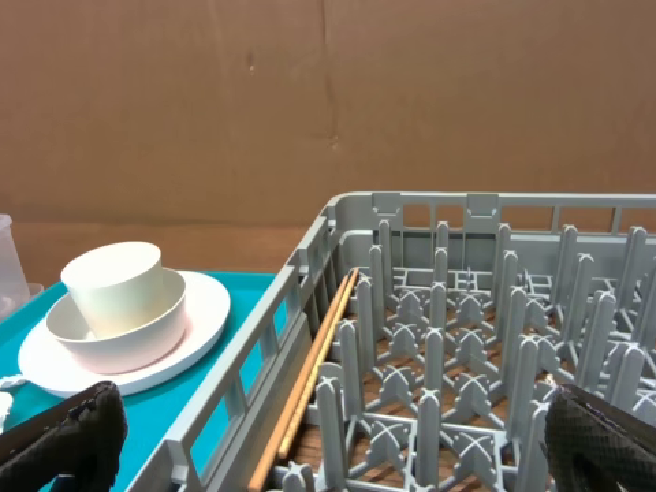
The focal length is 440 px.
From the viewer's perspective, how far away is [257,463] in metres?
0.260

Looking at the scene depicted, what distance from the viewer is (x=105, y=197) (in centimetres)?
72.7

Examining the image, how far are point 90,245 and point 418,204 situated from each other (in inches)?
19.70

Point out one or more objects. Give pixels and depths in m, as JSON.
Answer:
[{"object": "dish rack", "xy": [543, 220], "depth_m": 0.444}]

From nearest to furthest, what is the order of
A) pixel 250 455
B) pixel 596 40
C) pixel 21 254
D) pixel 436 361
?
pixel 250 455
pixel 436 361
pixel 596 40
pixel 21 254

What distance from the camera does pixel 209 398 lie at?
21.7cm

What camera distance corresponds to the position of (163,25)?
1.895 feet

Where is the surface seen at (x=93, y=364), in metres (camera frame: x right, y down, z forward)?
(-0.191, 0.097, 0.363)

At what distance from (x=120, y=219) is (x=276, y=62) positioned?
1.246 ft

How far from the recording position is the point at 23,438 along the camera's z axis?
69mm

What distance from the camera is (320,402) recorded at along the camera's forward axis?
23.9 cm

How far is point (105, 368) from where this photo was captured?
0.364m

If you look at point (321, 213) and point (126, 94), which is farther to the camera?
point (126, 94)

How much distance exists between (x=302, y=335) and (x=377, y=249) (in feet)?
0.373

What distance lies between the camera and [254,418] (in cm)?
25.9

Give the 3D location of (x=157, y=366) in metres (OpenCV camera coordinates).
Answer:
(-0.141, 0.100, 0.368)

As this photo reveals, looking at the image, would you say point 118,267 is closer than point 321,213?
Yes

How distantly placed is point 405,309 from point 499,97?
0.973 feet
